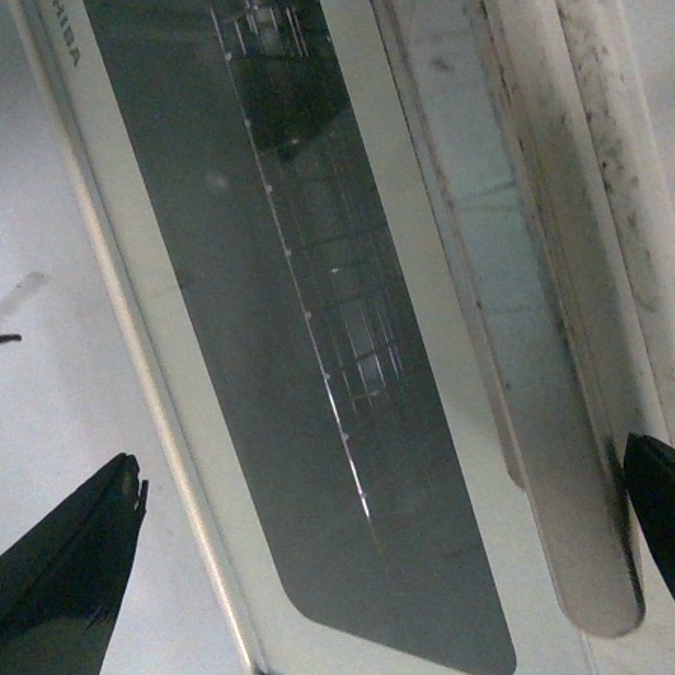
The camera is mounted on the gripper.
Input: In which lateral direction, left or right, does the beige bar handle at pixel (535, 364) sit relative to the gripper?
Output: right
